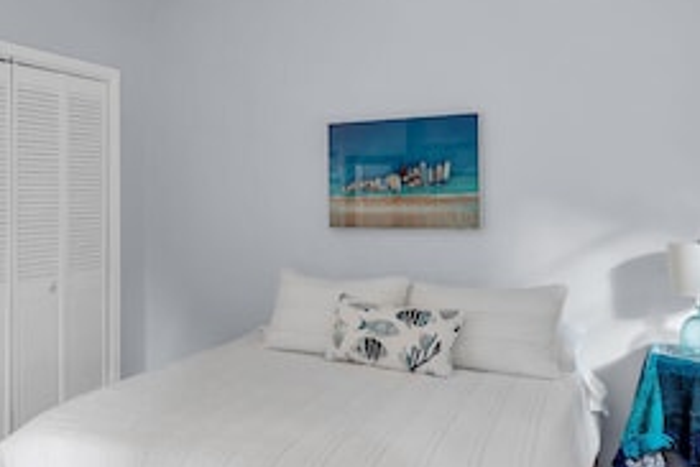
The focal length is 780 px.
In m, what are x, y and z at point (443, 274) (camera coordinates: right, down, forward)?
(0.40, 0.18, 3.80)

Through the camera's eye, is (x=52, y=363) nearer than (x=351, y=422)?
No

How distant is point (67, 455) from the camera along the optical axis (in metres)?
2.16

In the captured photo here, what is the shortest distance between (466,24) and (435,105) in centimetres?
39

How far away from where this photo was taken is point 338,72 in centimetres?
395

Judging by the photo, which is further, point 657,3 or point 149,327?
point 149,327

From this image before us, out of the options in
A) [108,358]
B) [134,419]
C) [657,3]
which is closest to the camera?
[134,419]

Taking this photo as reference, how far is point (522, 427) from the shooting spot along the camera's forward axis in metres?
2.50

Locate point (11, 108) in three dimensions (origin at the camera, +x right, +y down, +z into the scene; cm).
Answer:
(-164, -61, 353)

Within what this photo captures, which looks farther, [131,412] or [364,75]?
[364,75]

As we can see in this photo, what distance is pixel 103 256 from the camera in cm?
419

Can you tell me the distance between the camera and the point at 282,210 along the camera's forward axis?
4.11 metres

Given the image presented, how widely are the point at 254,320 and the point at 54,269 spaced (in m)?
1.09

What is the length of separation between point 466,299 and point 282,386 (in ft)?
3.11

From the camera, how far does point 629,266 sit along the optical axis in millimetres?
3500

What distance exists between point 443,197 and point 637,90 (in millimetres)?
900

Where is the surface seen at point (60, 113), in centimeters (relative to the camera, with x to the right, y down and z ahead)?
(-151, -62, 384)

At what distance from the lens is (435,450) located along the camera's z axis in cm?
221

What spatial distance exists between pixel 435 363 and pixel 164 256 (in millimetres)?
1910

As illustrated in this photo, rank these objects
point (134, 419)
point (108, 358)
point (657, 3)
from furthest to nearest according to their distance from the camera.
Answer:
point (108, 358)
point (657, 3)
point (134, 419)

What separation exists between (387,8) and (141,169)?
1652mm

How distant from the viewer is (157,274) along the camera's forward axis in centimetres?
442

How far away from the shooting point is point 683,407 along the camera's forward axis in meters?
3.16
